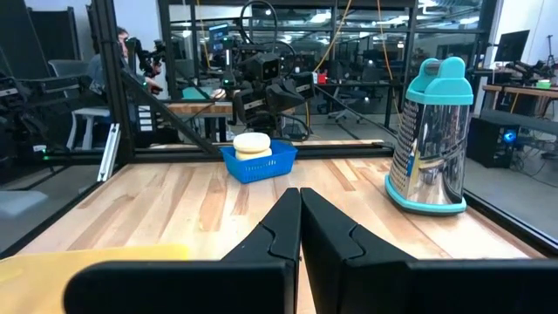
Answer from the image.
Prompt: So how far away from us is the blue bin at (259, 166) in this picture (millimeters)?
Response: about 614 mm

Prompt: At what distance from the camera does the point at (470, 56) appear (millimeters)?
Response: about 4545 mm

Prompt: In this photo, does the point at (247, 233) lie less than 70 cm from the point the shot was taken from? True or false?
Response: true

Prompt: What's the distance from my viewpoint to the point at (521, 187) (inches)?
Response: about 101.7 in

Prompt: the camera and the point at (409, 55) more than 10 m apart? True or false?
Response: false

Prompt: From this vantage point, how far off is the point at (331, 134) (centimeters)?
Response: about 387.6 cm

